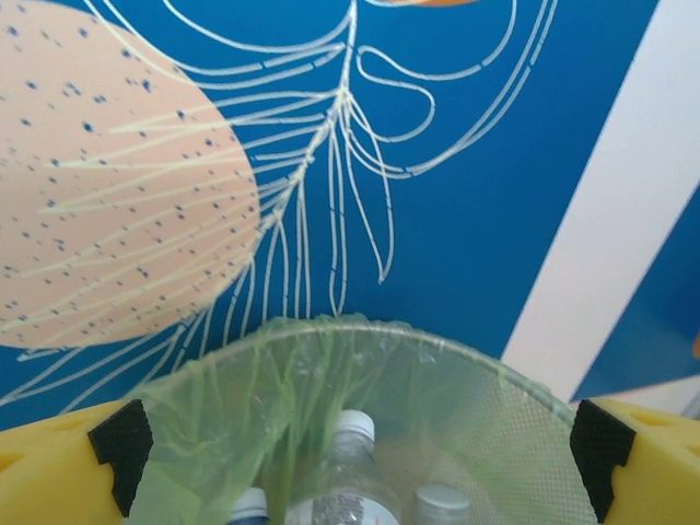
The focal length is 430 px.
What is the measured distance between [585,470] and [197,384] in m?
0.19

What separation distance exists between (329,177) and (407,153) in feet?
0.15

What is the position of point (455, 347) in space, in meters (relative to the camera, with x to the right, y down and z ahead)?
(0.067, 0.055, 0.276)

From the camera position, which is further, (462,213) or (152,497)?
(462,213)

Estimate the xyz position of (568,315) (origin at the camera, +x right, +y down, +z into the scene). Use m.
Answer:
(0.190, 0.047, 0.373)

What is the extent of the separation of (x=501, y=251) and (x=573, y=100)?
10.5 centimetres

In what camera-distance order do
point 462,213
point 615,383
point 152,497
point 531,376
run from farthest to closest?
1. point 615,383
2. point 531,376
3. point 462,213
4. point 152,497

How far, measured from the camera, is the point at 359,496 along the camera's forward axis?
0.24 metres

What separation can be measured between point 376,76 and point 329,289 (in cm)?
12.8

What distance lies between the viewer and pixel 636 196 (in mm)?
320

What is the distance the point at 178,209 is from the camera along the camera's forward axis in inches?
8.50

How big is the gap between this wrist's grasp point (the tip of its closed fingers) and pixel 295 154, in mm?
158

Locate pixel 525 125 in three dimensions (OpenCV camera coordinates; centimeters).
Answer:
(10.4, -8.1, 25.5)

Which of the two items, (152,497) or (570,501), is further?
(570,501)

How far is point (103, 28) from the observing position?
6.62 inches

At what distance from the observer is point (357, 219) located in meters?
0.25

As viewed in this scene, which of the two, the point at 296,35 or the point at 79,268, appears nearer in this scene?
the point at 296,35

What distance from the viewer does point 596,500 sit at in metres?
0.09

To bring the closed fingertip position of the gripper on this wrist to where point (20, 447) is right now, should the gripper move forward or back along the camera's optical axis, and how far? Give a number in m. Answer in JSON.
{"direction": "back", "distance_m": 0.022}

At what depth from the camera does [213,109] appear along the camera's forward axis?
197 mm

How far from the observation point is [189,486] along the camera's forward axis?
224 millimetres

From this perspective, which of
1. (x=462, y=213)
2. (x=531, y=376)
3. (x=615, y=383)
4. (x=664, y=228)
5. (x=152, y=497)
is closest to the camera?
(x=152, y=497)

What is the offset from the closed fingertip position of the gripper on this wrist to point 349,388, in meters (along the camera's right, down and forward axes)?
(-0.002, 0.047, 0.183)

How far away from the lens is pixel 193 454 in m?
0.23

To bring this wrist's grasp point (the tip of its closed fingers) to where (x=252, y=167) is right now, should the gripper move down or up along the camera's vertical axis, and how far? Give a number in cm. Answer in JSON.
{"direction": "up", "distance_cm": 8.2}

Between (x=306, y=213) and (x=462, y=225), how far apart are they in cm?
10.5

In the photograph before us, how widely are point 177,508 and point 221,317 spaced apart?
10.1cm
